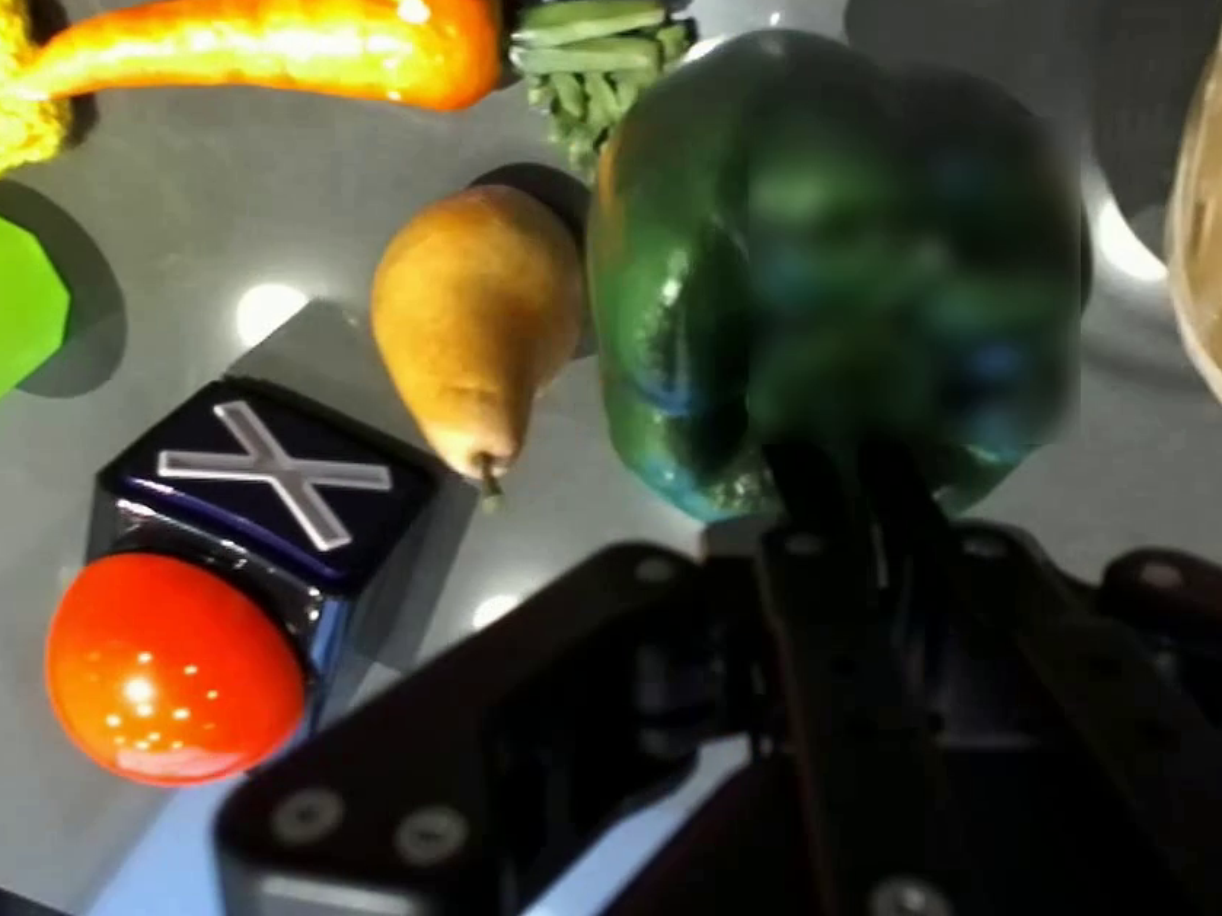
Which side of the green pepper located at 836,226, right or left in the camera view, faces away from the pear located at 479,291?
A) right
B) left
A

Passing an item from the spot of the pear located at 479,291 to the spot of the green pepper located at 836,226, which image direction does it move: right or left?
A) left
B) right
B

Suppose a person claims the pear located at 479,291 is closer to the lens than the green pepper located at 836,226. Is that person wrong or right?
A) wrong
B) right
A

